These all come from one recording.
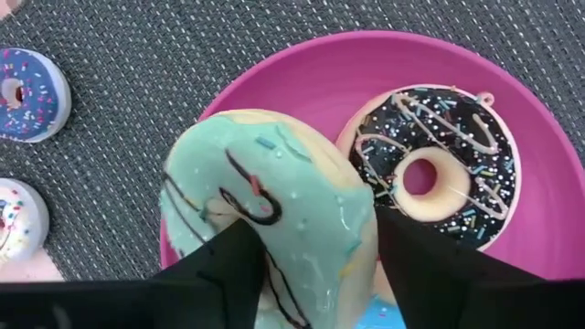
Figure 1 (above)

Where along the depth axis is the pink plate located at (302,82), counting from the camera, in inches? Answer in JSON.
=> {"estimate_in": 5.7}
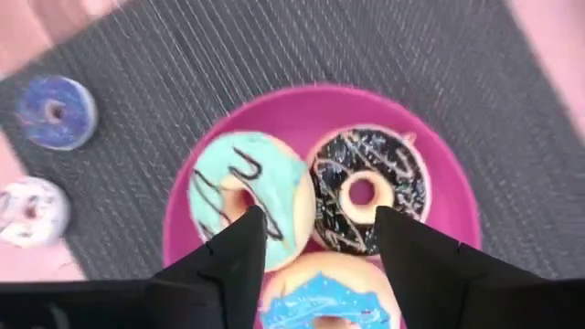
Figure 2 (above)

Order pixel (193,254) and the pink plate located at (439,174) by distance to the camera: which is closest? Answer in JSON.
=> {"estimate": "pixel (193,254)"}
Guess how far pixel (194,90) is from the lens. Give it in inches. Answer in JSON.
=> {"estimate_in": 8.3}
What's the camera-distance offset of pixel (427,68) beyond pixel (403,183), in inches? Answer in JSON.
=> {"estimate_in": 1.2}
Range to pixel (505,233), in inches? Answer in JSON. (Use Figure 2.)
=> {"estimate_in": 8.1}
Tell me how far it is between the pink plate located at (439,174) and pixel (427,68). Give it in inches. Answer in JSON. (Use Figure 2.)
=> {"estimate_in": 2.9}
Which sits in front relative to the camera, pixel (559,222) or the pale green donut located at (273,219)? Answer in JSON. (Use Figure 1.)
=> {"estimate": "pale green donut located at (273,219)"}
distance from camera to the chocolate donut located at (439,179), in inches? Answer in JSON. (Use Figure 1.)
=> {"estimate_in": 5.1}
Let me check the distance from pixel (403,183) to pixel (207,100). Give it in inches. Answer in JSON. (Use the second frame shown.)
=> {"estimate_in": 5.6}
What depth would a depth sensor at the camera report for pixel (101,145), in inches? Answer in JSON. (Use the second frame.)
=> {"estimate_in": 8.4}
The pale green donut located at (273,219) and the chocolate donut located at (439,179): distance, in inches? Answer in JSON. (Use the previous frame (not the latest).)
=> {"estimate_in": 3.3}
